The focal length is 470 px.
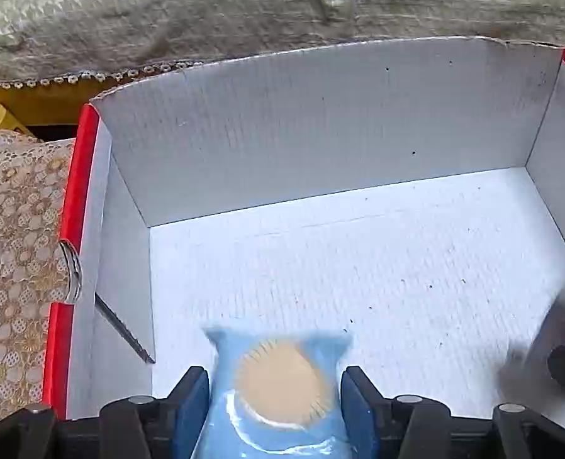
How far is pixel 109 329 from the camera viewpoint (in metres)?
0.19

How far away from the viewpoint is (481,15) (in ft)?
2.38

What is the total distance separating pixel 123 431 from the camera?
8.4cm

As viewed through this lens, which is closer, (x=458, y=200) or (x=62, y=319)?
(x=62, y=319)

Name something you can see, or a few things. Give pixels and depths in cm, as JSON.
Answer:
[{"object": "blue cookie packet", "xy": [279, 424], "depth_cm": 12.4}]

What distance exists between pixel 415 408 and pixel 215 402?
6.1 cm

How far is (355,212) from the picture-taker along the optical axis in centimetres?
29.6

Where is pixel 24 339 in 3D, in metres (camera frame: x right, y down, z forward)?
(-0.164, 0.067, 0.261)

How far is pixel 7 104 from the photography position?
2.990ft

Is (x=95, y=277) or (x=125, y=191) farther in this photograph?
(x=125, y=191)

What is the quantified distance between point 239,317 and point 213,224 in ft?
0.23

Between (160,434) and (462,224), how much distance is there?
24.2cm

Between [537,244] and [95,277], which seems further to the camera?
[537,244]

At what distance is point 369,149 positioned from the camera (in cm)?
28.0

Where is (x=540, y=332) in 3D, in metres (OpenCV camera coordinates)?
(0.149, 0.057, 0.237)

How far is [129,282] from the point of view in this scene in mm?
236

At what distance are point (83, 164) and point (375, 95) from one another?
156 millimetres

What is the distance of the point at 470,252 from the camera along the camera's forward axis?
0.27 metres
